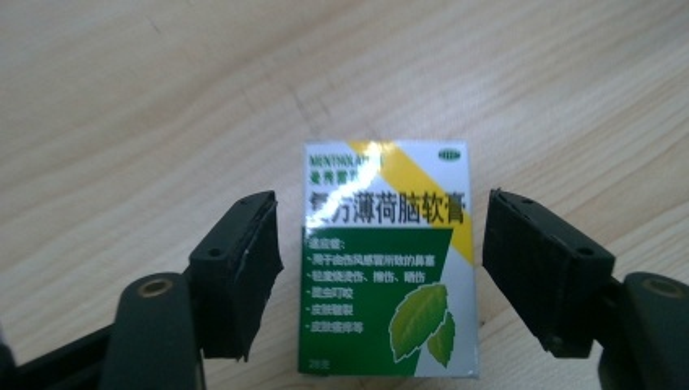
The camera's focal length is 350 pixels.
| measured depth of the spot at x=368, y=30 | 15.5cm |
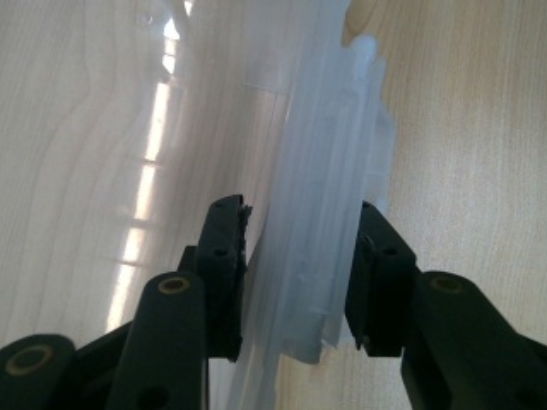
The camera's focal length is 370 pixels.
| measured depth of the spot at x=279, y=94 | 17.2cm |
